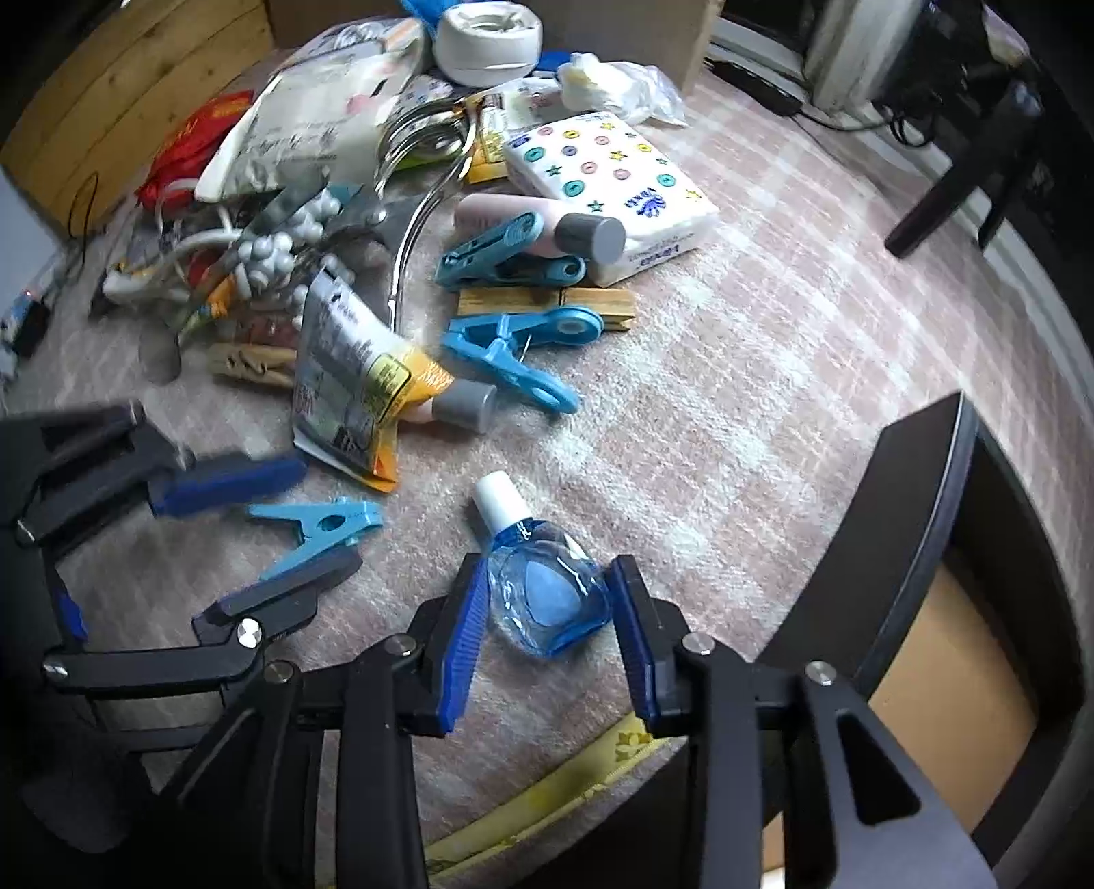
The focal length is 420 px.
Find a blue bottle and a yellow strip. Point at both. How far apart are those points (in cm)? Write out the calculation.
Blue bottle: at (548, 597), depth ≈ 10.6 cm
Yellow strip: at (624, 745), depth ≈ 10.6 cm
Offset across the image ≈ 5.6 cm
Depth offset = 10.6 − 10.6 = 0.0 cm
Straight-line distance = √(offset across the image² + depth offset²) = √(5.6² + 0.0²) = 5.6 cm
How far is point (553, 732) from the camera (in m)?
0.114
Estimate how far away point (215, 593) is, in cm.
12.6
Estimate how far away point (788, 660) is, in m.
0.103
